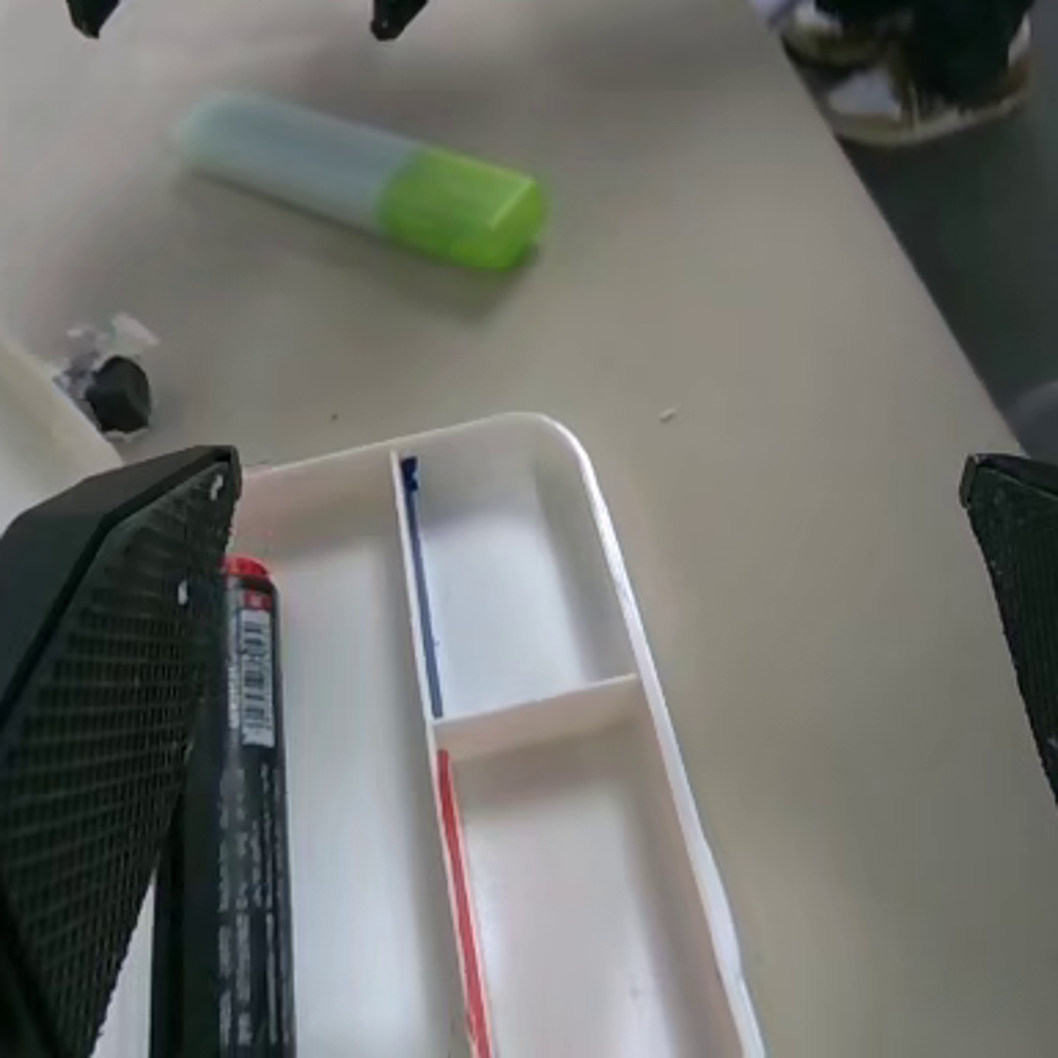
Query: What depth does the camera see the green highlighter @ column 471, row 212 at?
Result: 25.3 cm
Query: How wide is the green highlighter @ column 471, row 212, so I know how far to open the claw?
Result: 2.6 cm
